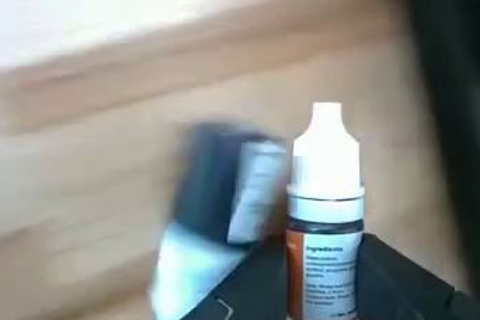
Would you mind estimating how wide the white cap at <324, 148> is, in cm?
1.4 cm
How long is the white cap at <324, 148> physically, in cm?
2.1 cm
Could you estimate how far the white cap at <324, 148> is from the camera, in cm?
9.6 cm
